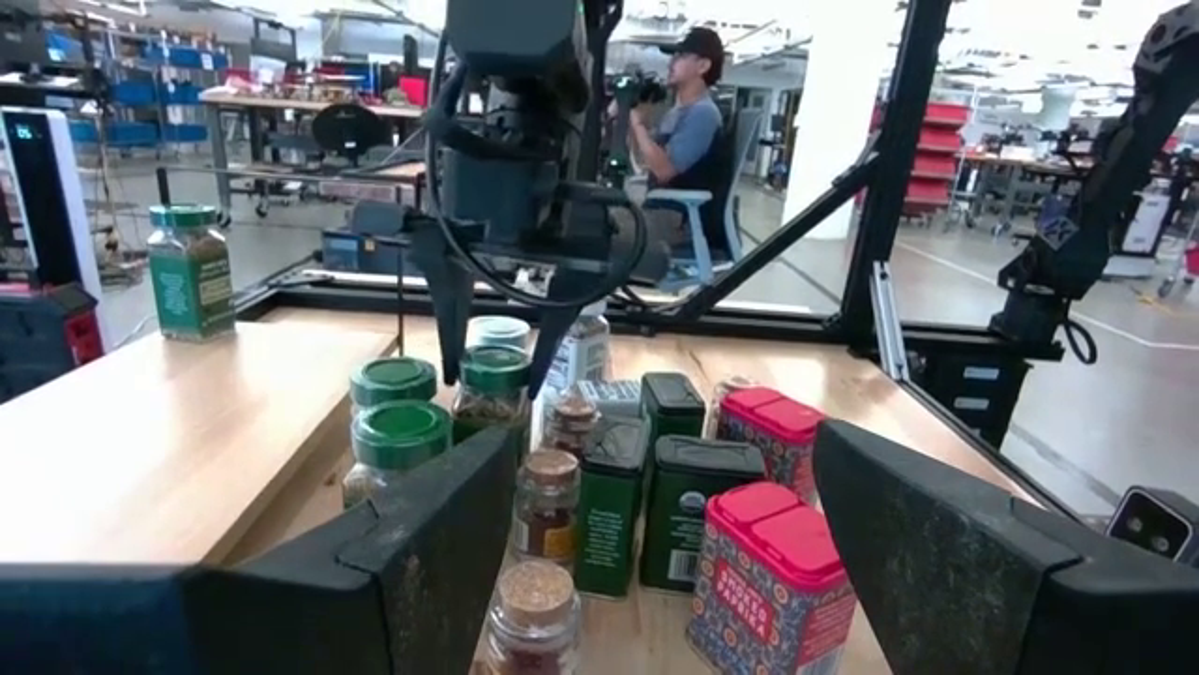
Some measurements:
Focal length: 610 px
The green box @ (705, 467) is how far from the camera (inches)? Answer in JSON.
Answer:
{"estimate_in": 12.3}
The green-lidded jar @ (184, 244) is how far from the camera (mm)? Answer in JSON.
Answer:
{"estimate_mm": 462}
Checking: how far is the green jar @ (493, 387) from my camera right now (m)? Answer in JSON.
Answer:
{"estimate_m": 0.348}
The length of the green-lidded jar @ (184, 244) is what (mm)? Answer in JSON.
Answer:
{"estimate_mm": 108}
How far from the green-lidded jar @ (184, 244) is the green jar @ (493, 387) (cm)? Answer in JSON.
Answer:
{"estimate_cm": 30.0}
